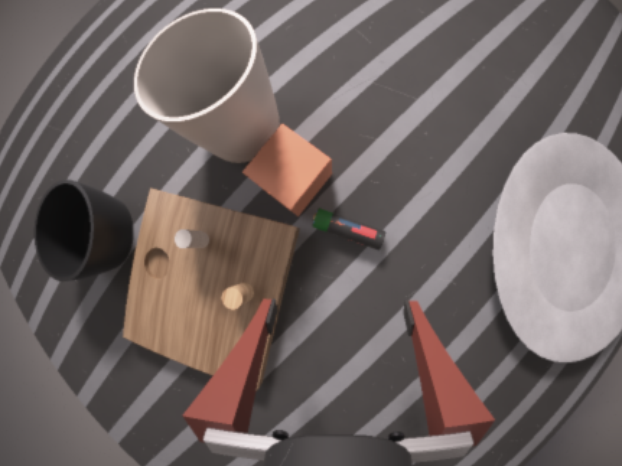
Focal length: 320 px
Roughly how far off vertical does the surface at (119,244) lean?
7°
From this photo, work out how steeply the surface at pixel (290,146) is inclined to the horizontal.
0°
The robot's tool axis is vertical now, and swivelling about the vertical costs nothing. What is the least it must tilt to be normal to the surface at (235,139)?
87°
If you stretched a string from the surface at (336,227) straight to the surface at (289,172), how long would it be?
5 cm
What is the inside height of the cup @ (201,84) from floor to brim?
10 cm
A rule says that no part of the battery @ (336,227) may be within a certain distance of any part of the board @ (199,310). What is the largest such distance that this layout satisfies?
1 cm
